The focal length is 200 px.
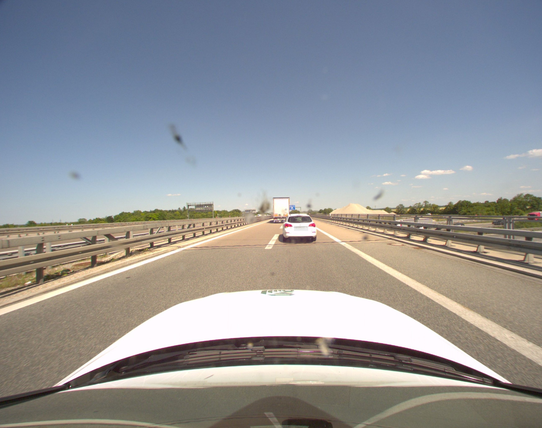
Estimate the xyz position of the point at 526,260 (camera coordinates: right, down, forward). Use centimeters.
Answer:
(656, 124, 528)

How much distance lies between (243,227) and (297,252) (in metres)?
15.1

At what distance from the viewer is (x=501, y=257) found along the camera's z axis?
5806mm

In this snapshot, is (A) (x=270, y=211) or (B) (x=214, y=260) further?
(A) (x=270, y=211)

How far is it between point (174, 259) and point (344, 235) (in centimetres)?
991

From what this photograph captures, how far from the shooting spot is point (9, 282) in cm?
510

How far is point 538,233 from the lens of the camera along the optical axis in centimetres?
503

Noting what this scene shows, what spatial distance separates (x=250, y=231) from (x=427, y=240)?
1257cm

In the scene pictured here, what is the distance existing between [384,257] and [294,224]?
410cm

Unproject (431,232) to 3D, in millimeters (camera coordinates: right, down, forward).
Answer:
(6602, 802, 8521)

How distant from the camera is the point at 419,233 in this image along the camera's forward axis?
928 cm

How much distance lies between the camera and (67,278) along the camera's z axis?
503cm

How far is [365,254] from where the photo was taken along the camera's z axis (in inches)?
282

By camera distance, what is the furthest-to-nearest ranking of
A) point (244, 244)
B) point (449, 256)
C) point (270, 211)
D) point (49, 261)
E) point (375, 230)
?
point (270, 211) → point (375, 230) → point (244, 244) → point (449, 256) → point (49, 261)

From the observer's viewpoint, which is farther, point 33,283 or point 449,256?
point 449,256

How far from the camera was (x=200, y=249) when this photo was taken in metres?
8.96

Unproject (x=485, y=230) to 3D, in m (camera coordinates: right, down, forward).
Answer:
(6.63, 0.56, 6.38)

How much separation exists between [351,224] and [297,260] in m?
18.2

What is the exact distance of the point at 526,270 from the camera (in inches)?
186

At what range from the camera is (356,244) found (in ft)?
30.4

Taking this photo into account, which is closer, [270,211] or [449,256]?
[449,256]

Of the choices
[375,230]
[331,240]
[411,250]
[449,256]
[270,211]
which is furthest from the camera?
[270,211]

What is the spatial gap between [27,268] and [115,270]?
1745 millimetres
